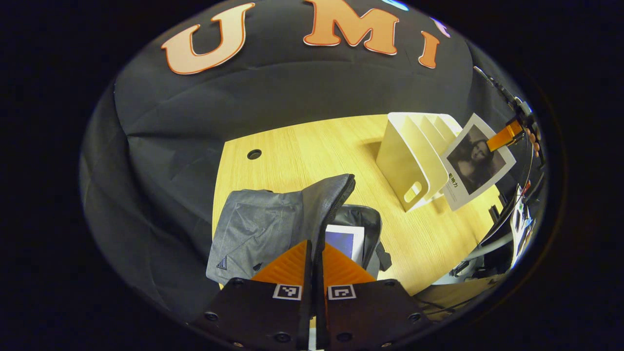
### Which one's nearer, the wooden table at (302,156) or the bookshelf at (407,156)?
The bookshelf.

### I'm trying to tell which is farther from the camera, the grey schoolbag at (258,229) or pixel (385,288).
The grey schoolbag at (258,229).

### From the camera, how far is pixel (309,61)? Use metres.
About 0.387 meters.

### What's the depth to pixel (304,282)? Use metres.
About 0.074 meters.

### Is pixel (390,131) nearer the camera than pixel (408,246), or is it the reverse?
Pixel (408,246).

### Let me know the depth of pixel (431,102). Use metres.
About 0.538 meters.

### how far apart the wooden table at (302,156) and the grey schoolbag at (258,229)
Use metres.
About 0.317 meters.

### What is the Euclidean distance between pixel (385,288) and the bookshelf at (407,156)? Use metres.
About 0.355 meters.

